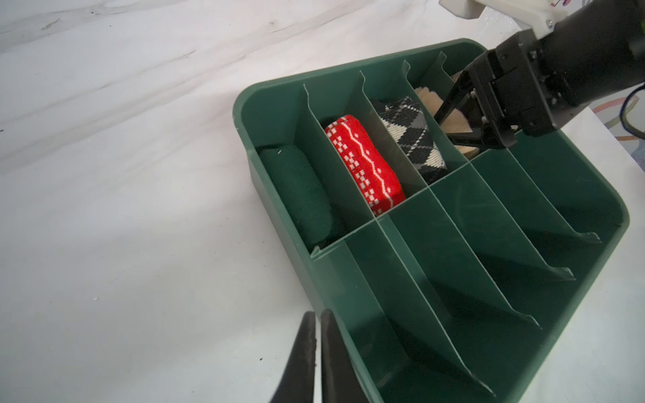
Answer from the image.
<question>Is the black-and-white argyle sock located at 401,115 left or right of the gripper, and by how much? A rough figure will do. Spell it out.</question>
<answer>three inches to the right</answer>
<question>How do I get my jaws over to the red patterned sock located at 373,174? Need all three directions. A rough figure will do. Spell it out.</question>
<answer>two inches to the right, then one inch up, then five inches forward</answer>
<question>How far ahead of the fingertips, along the approach axis, is the black-and-white argyle sock located at 401,115? A rough figure will do. Spell it out.</question>
<answer>six inches</answer>
